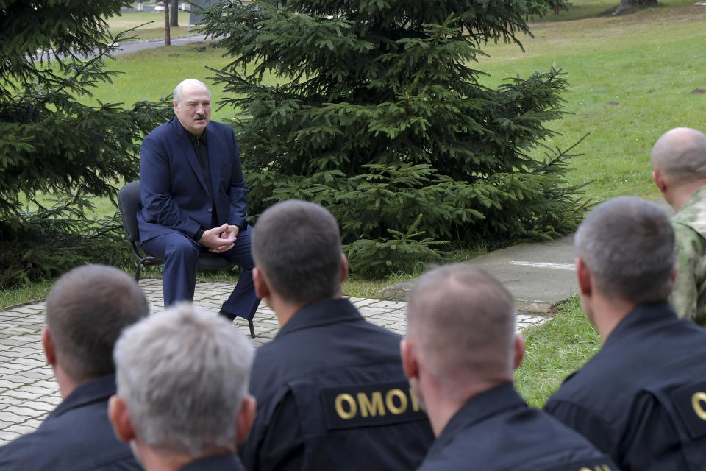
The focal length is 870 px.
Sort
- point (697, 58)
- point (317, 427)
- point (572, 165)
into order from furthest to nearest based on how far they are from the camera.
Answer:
point (697, 58) → point (572, 165) → point (317, 427)

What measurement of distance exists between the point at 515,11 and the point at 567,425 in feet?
23.6

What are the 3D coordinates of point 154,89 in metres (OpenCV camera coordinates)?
(-6.69, -4.91, 29.20)

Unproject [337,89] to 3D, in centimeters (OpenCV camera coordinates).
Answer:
(-16, -153, 912)

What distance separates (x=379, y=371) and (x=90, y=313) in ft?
2.97

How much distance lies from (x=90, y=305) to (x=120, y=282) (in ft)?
0.41

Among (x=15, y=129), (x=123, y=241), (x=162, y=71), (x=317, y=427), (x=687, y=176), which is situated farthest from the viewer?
(x=162, y=71)

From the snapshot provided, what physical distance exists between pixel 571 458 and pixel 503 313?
1.17ft

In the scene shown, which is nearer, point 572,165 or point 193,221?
point 193,221

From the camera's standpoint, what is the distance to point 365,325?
2.92m

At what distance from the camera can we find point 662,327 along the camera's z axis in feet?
8.36

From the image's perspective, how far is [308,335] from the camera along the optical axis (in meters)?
2.79

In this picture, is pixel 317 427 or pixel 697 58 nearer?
pixel 317 427

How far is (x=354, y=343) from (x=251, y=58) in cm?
704

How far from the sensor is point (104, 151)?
8797 millimetres

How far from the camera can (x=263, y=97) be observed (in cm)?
893

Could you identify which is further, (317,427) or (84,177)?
(84,177)

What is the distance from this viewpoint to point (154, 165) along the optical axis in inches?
239

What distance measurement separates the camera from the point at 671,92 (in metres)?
20.2

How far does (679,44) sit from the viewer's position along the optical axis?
1030 inches

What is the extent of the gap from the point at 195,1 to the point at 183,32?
6528 millimetres

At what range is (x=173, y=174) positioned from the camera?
20.1 ft

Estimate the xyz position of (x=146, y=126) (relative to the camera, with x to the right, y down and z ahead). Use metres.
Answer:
(-2.12, -1.12, 8.94)
